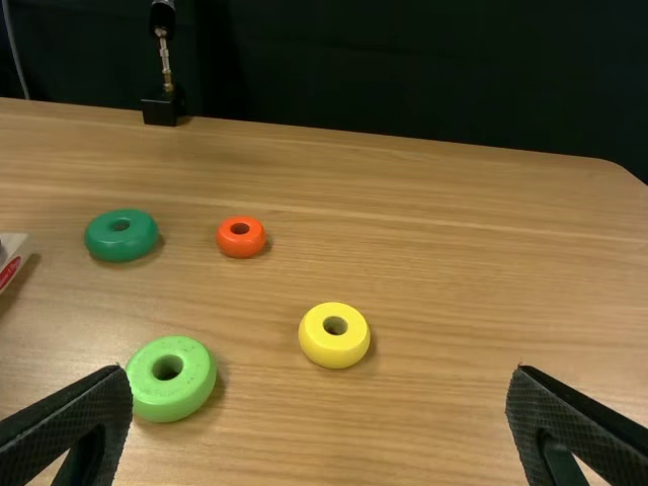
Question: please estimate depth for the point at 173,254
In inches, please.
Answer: 13.4

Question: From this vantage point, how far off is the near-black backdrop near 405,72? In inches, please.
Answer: 25.0

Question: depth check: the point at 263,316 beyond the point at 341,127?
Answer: No

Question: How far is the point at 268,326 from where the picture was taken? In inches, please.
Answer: 11.3

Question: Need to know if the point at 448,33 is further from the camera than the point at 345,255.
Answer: Yes

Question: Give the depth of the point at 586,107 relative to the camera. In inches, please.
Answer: 25.2

